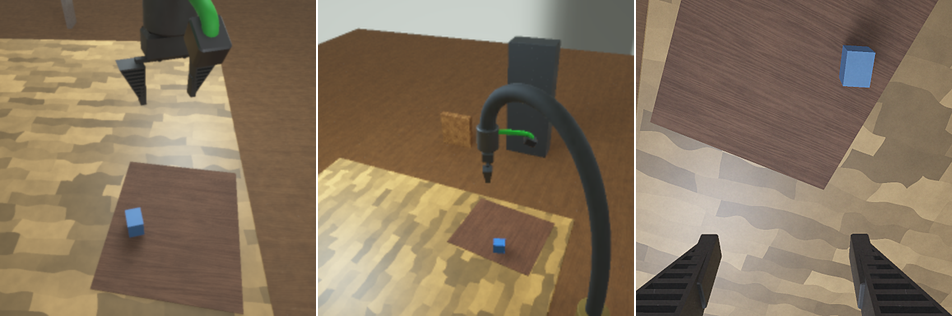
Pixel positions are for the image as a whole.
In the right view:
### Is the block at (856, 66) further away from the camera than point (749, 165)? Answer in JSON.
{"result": false}

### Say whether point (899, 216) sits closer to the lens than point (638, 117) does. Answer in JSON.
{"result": false}

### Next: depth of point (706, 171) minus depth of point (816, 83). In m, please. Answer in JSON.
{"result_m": 0.065}

